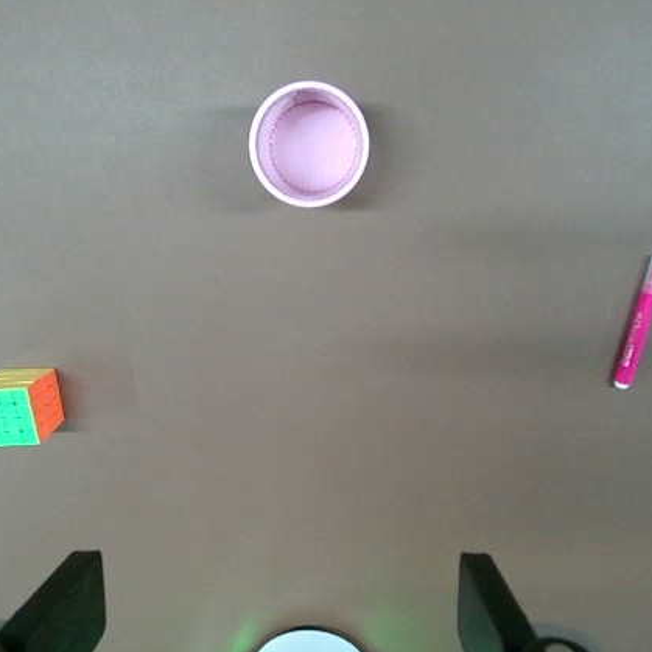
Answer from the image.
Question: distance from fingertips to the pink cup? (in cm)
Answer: 45.0 cm

